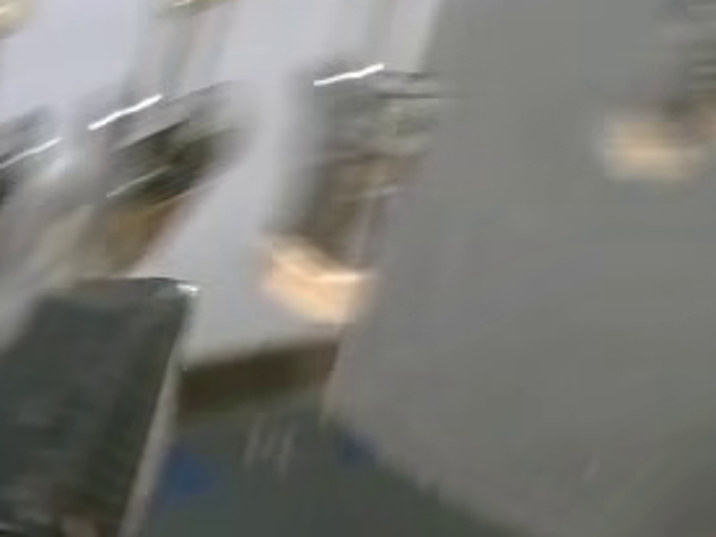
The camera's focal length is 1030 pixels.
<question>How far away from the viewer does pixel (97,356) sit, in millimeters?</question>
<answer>80</answer>
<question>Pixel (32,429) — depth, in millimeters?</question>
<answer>71</answer>
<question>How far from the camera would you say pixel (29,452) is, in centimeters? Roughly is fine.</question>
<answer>7</answer>
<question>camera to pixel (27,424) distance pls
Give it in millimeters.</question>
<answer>71</answer>
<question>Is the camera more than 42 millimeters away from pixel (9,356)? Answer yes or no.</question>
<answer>yes</answer>
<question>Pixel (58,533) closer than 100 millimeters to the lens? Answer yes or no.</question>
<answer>yes</answer>
